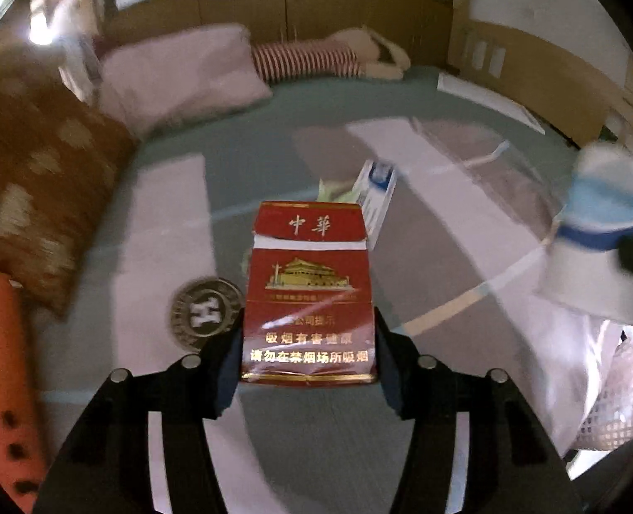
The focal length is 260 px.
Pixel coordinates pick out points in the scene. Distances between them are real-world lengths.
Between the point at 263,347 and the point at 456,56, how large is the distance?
186.0 centimetres

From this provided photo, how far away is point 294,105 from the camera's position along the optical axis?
1.794 feet

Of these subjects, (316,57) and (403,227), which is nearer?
(403,227)

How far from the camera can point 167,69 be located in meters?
0.46

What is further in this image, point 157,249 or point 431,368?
point 157,249

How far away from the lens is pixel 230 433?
160 mm

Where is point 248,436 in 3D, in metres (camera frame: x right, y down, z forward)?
(-0.051, 0.142, 0.159)

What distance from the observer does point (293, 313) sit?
0.351 feet

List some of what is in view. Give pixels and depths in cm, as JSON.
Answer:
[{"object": "bedspread", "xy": [161, 232], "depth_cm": 28.9}, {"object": "blue-and-white box", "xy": [378, 198], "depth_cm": 29.3}, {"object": "red cigarette pack", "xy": [308, 290], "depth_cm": 11.3}]

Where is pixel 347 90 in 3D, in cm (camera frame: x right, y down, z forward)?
(9.5, -48.9, 63.6)

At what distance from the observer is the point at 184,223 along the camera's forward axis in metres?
0.30

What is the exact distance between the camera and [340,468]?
0.14 m

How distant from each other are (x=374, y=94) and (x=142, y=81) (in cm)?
64.8

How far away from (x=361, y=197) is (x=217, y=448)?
0.29 metres

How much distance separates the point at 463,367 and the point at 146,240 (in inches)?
15.25

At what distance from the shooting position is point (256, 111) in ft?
1.73

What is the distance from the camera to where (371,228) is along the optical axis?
0.27m
